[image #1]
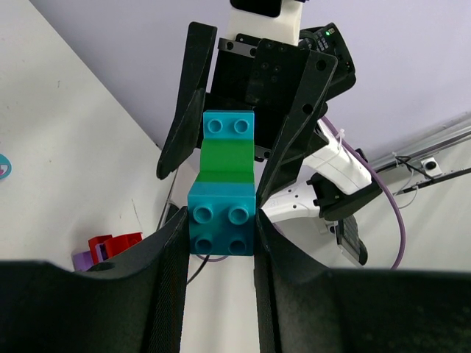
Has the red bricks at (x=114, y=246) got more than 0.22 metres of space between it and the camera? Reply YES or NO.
YES.
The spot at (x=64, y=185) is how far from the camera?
0.473 metres.
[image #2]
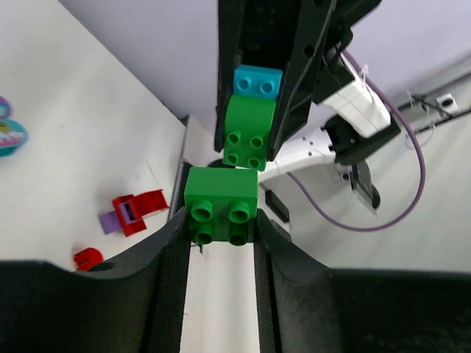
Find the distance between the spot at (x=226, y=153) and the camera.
0.202 metres.
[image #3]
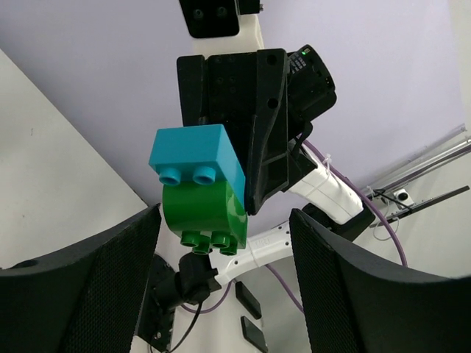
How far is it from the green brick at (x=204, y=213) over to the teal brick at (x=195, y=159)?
0.025 metres.
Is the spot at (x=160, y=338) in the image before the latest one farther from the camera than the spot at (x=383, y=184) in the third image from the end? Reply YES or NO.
NO.
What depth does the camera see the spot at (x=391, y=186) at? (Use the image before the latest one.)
1.152 metres.
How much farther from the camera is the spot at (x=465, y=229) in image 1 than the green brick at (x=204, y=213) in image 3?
0.974 metres.
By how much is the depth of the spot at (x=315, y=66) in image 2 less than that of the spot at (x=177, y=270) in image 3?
0.504 metres.
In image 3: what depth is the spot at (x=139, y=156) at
0.730 metres.
